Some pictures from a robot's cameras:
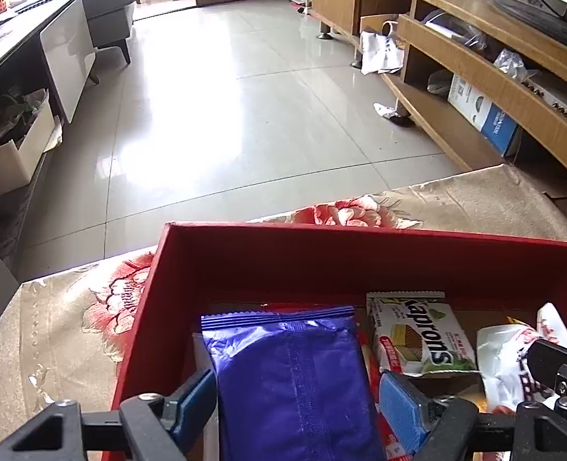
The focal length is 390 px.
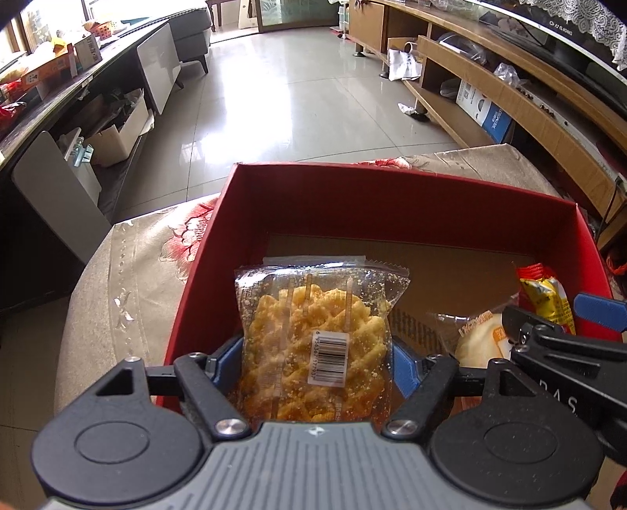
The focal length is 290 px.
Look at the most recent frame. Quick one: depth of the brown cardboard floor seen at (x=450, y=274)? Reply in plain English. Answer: The distance between the camera and the brown cardboard floor seen at (x=450, y=274) comes out to 0.213m.
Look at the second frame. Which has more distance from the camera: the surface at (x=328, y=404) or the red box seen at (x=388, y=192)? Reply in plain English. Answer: Between the surface at (x=328, y=404) and the red box seen at (x=388, y=192), the one that lies farther from the camera is the red box seen at (x=388, y=192).
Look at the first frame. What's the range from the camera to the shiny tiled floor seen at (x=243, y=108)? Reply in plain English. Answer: In camera coordinates, the shiny tiled floor seen at (x=243, y=108) has a depth of 1.055m.
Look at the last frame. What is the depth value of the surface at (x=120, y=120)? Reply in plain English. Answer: The z-distance from the camera to the surface at (x=120, y=120) is 0.552m.
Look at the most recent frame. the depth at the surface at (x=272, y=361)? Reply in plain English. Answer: Seen from the camera, the surface at (x=272, y=361) lies at a depth of 0.126m.
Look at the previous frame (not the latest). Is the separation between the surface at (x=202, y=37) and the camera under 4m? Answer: yes
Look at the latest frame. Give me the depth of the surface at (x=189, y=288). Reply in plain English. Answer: The surface at (x=189, y=288) appears at a camera distance of 0.140m.
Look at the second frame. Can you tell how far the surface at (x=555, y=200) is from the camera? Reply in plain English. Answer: The surface at (x=555, y=200) sits 0.166m from the camera.
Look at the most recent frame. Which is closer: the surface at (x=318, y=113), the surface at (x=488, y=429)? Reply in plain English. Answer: Depth-wise, of the surface at (x=318, y=113) and the surface at (x=488, y=429), the nearer is the surface at (x=488, y=429).
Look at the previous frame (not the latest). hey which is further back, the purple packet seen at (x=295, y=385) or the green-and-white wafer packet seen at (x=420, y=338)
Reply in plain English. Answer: Comparing the green-and-white wafer packet seen at (x=420, y=338) and the purple packet seen at (x=295, y=385), the more distant object is the green-and-white wafer packet.
